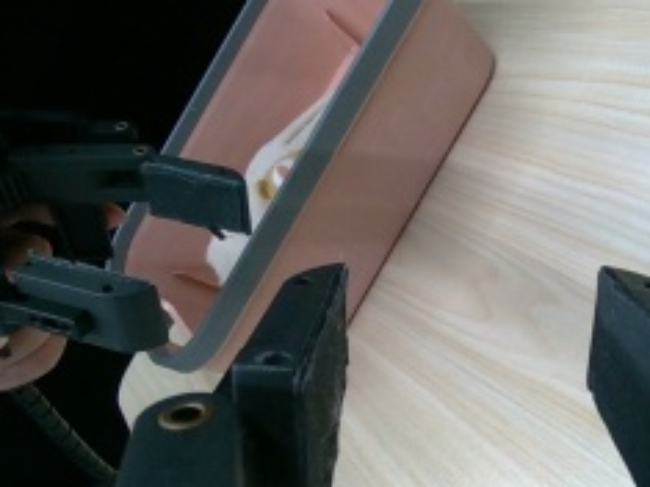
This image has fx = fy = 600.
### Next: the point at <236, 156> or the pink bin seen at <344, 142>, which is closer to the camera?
pink bin seen at <344, 142>

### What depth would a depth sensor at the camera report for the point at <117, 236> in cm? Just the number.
46.0

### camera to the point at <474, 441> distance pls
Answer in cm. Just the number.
26.7

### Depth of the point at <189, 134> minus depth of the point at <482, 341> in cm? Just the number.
18.2

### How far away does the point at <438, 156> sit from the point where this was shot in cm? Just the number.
35.4

